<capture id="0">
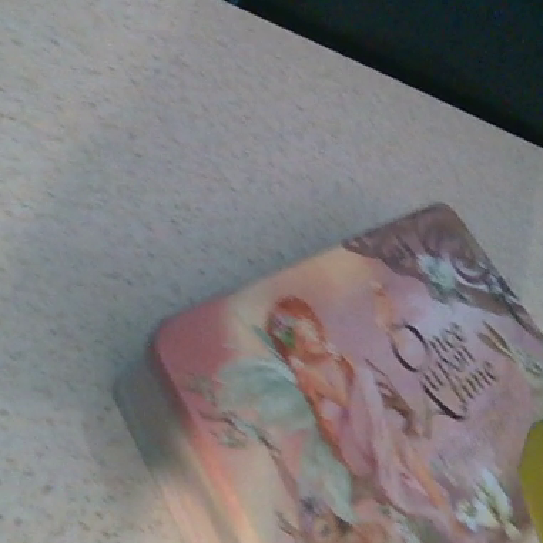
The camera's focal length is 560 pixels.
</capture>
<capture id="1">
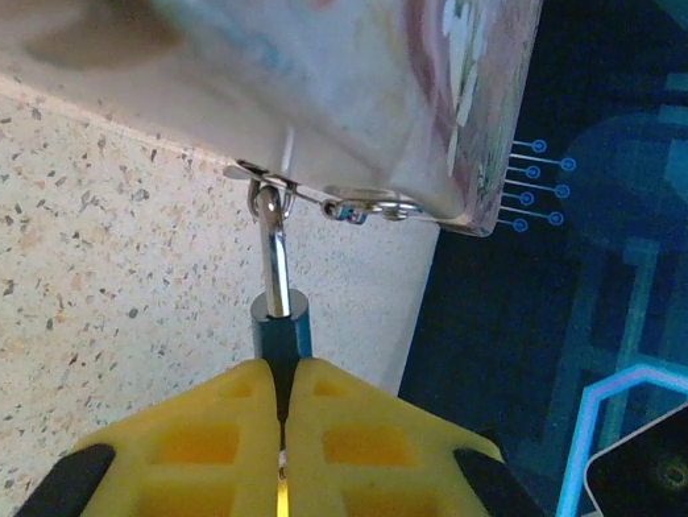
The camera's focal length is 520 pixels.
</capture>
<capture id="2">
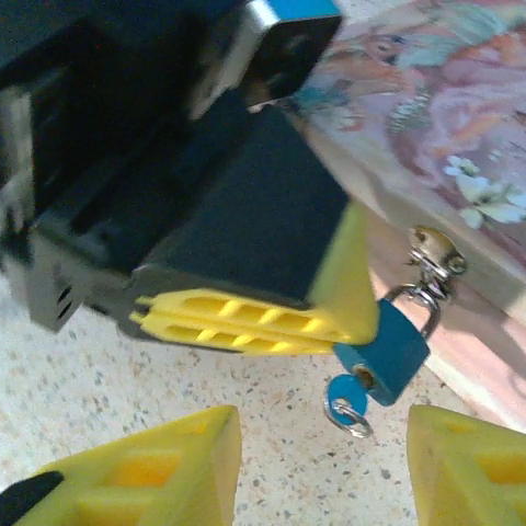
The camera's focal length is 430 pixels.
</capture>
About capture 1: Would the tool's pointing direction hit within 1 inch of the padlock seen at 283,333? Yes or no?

yes

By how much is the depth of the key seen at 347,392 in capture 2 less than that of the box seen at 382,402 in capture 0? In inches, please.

6.2 inches

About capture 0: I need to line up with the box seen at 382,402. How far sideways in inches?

right 2.7 inches

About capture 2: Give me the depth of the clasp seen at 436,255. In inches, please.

roughly 5.7 inches

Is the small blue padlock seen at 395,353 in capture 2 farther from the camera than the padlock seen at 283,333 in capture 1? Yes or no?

yes

